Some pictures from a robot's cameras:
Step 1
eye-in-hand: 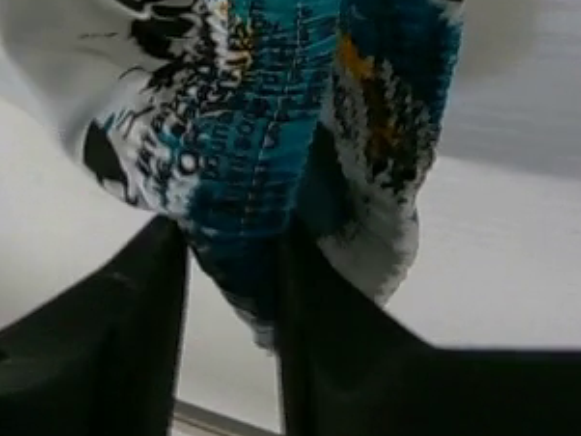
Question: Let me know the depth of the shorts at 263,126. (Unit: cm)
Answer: 11.5 cm

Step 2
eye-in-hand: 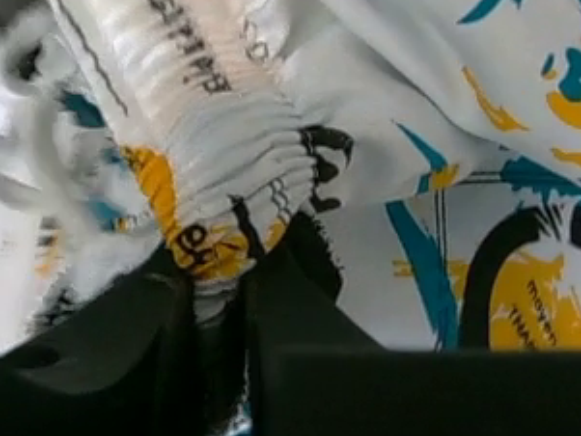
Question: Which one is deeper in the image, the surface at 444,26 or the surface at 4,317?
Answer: the surface at 4,317

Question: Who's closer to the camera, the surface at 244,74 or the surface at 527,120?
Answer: the surface at 244,74

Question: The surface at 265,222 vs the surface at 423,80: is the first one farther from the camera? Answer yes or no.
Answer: no

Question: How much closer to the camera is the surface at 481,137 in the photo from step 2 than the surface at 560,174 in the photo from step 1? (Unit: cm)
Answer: 3.7 cm

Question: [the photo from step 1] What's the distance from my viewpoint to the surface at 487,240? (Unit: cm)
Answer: 21.3 cm

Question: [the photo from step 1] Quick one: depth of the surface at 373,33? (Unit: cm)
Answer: 12.4 cm

